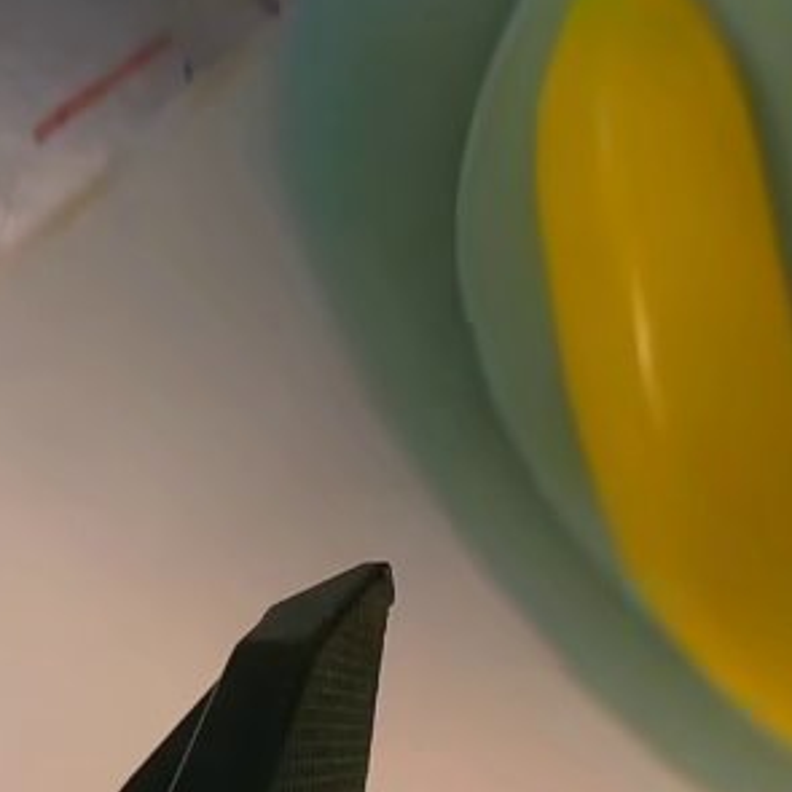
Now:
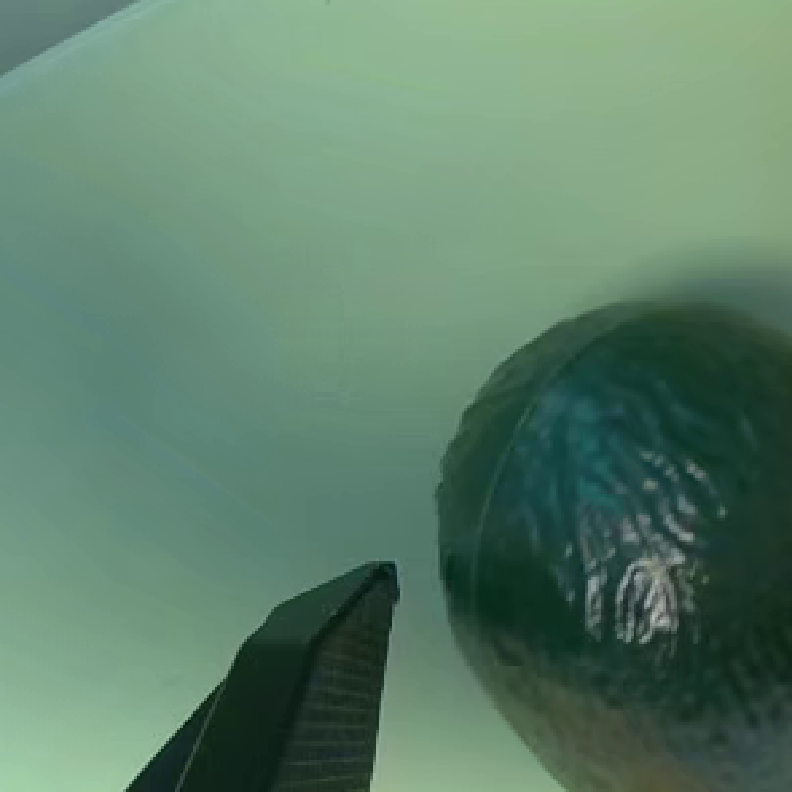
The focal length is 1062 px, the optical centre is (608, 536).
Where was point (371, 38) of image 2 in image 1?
out of view
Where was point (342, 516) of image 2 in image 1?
out of view
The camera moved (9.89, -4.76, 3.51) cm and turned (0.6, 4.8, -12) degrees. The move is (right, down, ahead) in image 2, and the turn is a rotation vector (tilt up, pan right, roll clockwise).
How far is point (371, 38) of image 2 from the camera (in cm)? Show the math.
In image 1: out of view, so can't triangulate
Estimated depth ~ 12.6 cm
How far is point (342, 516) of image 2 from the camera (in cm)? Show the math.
In image 1: out of view, so can't triangulate
Estimated depth ~ 15.1 cm
